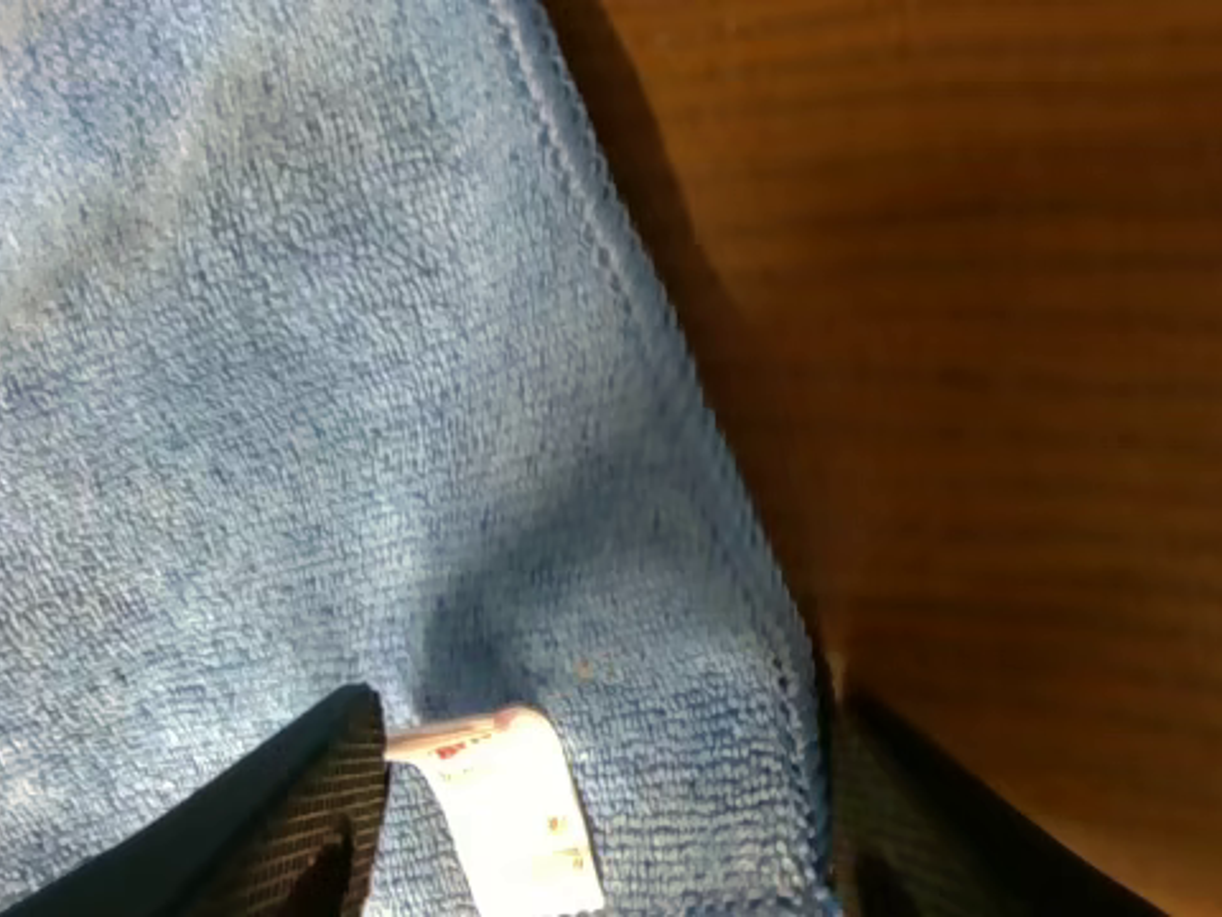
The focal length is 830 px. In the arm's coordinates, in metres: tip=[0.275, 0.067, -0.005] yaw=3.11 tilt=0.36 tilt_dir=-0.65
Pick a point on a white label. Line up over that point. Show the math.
White label: pixel (512, 803)
Spot straight below the gripper: (615, 737)
Offset right in the image ≈ -0.013 m
Offset up in the image ≈ -0.011 m
Image right, in the arm's axes = (cos(yaw), sin(yaw)) = (cos(3.11), sin(3.11)) = (-1.000, 0.032)
Image up, in the arm's axes = (-sin(yaw), cos(yaw)) = (-0.032, -1.000)
Move = offset right × image right + offset up × image up = -0.013 × (-1.000, 0.032) + (-0.011) × (-0.032, -1.000) = (0.013, 0.011) m
New position = tip + move = (0.275, 0.067) + (0.013, 0.011) = (0.288, 0.078) m
Length of the move = √(0.013² + 0.011²) = 0.017 m
Lined up to begin with (within 0.02 m)? 0.017 < 0.02, so yes
